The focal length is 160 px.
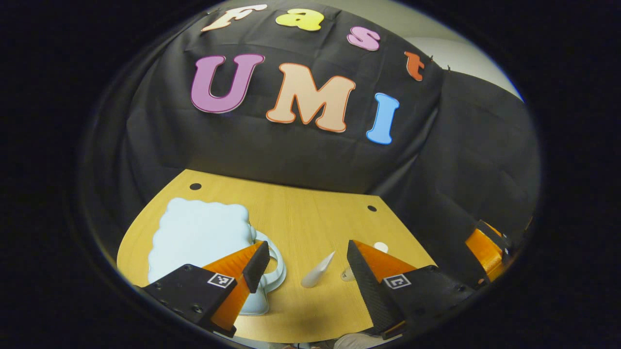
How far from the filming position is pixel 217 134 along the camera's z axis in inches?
21.42

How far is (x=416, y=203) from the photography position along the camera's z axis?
0.726 m

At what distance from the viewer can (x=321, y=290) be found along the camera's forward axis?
0.278 meters

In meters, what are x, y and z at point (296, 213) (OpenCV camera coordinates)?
(-0.051, 0.148, 0.563)

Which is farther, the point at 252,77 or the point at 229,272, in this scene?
the point at 252,77

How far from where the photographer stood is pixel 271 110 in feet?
1.748

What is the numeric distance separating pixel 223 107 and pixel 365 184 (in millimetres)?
816

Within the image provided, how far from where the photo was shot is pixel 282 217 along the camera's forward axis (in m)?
0.518

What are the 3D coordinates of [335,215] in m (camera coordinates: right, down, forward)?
(0.104, 0.174, 0.606)

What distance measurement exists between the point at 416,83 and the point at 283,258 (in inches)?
43.09

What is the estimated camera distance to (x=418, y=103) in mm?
619

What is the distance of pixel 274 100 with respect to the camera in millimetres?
513

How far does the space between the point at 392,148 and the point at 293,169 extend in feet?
1.736

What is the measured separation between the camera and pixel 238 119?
0.527 metres

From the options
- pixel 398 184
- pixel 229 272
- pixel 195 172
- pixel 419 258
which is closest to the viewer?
pixel 229 272

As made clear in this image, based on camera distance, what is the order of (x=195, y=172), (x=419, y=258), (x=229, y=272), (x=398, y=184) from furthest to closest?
(x=398, y=184)
(x=195, y=172)
(x=419, y=258)
(x=229, y=272)

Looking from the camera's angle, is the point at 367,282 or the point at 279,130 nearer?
the point at 367,282

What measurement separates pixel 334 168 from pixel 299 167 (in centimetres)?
16.9

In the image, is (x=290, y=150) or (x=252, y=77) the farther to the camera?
(x=290, y=150)

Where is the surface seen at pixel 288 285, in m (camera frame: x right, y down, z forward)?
(-0.050, 0.281, 0.276)

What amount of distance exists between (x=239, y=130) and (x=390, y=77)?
77.1 centimetres

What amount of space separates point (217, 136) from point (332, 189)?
63.5cm

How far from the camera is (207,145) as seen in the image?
56.5 centimetres
